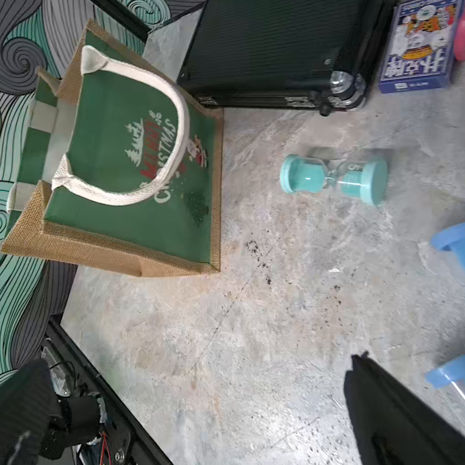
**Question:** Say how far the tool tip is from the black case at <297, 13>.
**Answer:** Roughly 409 mm

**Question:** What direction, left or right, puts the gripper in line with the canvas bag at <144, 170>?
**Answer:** Left

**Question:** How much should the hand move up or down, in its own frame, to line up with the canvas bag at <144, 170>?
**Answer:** Down: 47 mm

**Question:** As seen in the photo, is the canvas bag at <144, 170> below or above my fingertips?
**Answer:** Above

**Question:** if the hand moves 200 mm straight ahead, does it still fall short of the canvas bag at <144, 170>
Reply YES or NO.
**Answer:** YES

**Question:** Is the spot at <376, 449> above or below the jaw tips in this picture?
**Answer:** Below

